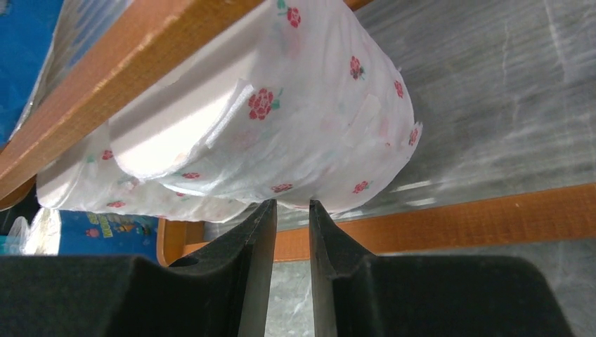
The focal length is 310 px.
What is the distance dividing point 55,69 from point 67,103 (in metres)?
0.06

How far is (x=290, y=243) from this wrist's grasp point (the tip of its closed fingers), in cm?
5.8

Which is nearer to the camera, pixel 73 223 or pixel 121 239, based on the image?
pixel 73 223

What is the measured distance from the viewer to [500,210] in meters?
0.13

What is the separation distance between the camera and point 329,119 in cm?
11.0

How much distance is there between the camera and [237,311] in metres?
0.07

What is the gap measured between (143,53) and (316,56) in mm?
50

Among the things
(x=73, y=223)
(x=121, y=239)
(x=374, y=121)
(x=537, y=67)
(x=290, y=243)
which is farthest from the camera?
(x=121, y=239)

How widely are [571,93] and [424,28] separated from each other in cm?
9.1

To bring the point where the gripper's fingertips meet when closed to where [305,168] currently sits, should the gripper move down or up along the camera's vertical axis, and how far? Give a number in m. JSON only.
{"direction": "up", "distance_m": 0.018}

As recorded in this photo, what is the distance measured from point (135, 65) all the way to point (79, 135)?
47 millimetres

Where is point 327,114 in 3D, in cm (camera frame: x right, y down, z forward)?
(0.8, -1.8, 10.8)

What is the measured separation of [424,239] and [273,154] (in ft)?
0.30

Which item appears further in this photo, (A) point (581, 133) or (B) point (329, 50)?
(A) point (581, 133)

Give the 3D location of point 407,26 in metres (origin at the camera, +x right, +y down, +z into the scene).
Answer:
(0.070, -0.095, 0.205)

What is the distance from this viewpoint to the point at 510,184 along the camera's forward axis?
15.0 cm

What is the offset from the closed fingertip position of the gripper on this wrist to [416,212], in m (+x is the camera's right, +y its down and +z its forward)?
(0.063, 0.004, 0.005)

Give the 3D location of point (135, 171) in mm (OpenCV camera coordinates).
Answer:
(-60, 2, 108)

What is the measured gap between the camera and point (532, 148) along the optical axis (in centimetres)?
14.8

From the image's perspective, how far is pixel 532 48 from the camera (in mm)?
158

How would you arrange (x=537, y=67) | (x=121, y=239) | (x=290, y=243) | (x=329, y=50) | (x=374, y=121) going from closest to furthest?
1. (x=329, y=50)
2. (x=374, y=121)
3. (x=537, y=67)
4. (x=290, y=243)
5. (x=121, y=239)

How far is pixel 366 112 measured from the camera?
0.406 ft

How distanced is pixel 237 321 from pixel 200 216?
165mm

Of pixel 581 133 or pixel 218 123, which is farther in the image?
pixel 581 133

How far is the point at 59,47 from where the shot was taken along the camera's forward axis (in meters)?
0.13

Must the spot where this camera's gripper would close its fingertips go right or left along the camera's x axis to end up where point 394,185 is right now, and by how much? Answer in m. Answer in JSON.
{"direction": "right", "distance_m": 0.061}

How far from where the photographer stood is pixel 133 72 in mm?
70
